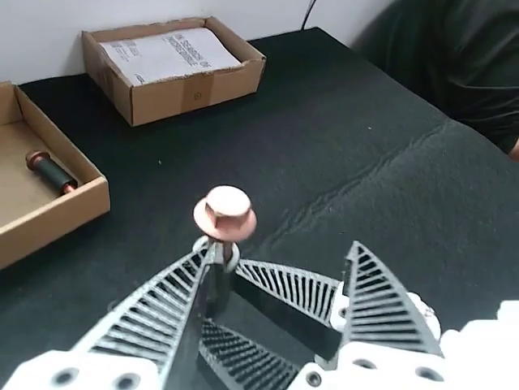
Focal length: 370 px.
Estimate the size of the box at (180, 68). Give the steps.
Actual size: about 19.5 cm
Edge pixels: (95, 80), (265, 58)
Size in pixels = sqrt((265 - 95)^2 + (80 - 58)^2) = 171 px
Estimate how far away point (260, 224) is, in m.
0.336
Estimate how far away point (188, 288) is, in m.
0.102
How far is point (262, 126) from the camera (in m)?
0.437
